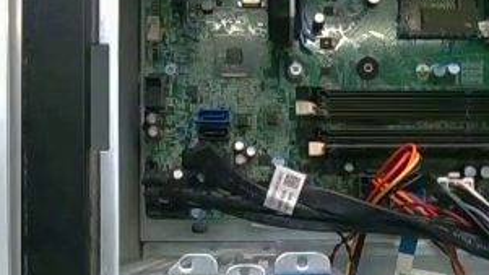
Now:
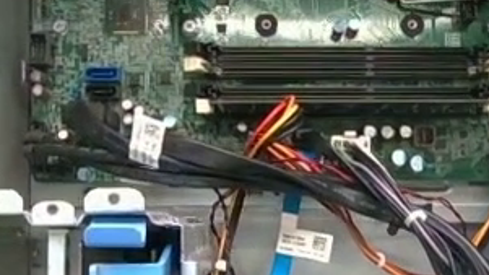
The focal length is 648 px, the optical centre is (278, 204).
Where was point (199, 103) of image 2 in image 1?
[312, 146]
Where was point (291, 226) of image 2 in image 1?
[407, 266]
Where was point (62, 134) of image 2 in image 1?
[177, 174]
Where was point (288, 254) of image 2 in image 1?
out of view
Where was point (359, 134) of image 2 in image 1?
[462, 175]
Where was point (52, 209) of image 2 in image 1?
[245, 271]
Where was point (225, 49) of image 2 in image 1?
[331, 93]
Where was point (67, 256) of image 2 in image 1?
out of view
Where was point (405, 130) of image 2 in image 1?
out of view
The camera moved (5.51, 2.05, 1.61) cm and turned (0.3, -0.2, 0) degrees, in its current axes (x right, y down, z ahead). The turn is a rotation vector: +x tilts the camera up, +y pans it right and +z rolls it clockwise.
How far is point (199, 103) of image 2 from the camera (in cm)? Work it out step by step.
Match in image 1: (312, 146)
Lens distortion: small
Corrected for the turn = (312, 146) rotated by (-0.3, 0.2, 0) degrees = (314, 149)
Parallax in x = 314 - 199 = 115 px
Pixels from centre = 314 - 278 = 36 px
Depth = (focal length * move right - pixels from centre * move ahead) / parallax = (648 * 5.51 - 36 * 1.61) / 115 = (3570.48 - 57.96) / 115 = 3512.52 / 115 = 30.5 cm
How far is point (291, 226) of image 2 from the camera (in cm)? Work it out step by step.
Match in image 1: (407, 266)
Lens distortion: small
Corrected for the turn = (407, 266) rotated by (-0.3, 0.2, 0) degrees = (409, 269)
Parallax in x = 409 - 291 = 118 px
Pixels from centre = 409 - 278 = 131 px
Depth = (focal length * move right - pixels from centre * move ahead) / parallax = (648 * 5.51 - 131 * 1.61) / 118 = (3570.48 - 210.91) / 118 = 3359.57 / 118 = 28.5 cm
